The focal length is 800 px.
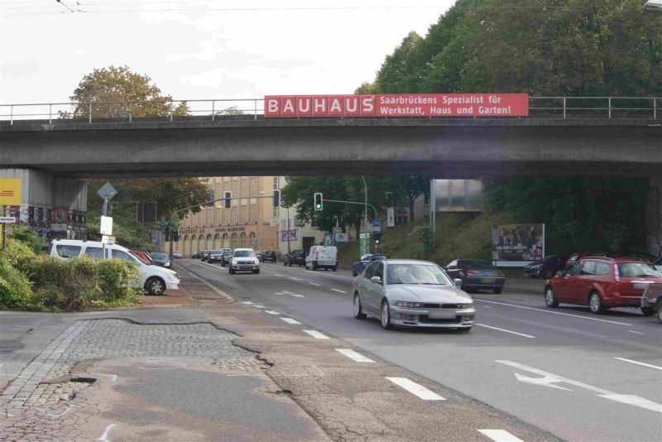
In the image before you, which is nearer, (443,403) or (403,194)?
(443,403)

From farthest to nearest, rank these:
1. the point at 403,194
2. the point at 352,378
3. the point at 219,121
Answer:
the point at 403,194, the point at 219,121, the point at 352,378

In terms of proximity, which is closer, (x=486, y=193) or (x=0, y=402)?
(x=0, y=402)

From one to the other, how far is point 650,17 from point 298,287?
20.7 meters

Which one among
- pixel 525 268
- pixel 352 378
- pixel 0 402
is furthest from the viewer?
pixel 525 268

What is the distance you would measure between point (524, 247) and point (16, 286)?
30020 millimetres

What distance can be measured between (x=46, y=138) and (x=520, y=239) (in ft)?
80.3

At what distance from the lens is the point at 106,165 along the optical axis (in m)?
36.7

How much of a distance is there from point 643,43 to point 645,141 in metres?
7.63

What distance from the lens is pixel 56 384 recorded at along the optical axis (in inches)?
333

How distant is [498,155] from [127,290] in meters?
19.3

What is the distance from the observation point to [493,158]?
3472cm

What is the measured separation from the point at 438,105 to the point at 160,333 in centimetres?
2327

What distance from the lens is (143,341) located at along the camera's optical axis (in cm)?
1277

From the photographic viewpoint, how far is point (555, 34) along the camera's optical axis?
39.7 metres

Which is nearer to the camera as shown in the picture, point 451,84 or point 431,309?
point 431,309

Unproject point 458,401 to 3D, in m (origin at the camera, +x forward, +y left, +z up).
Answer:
(7.93, -1.26, -1.78)

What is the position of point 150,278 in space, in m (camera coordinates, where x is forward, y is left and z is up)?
(25.84, 5.83, -1.85)

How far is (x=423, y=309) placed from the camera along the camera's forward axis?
14.7 meters

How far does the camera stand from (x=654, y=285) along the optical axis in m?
18.9

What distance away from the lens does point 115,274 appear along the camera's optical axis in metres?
20.3

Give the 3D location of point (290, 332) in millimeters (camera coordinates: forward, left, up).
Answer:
(14703, 736, -2041)

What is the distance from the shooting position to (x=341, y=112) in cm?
3531
